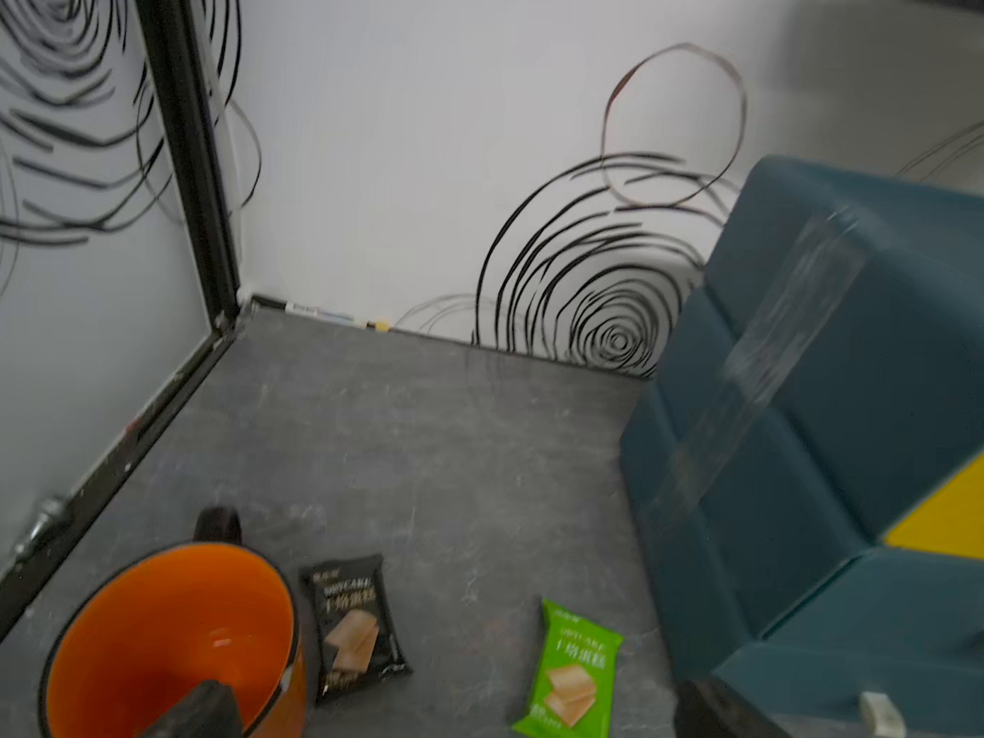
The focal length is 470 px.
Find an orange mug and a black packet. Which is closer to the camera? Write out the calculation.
Orange mug: pixel (171, 646), depth ≈ 22.9 cm
Black packet: pixel (353, 625), depth ≈ 26.7 cm
Depths: 22.9 < 26.7
Closer to the camera: orange mug
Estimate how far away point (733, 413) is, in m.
0.262
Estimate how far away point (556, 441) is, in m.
0.419
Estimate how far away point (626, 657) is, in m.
0.293
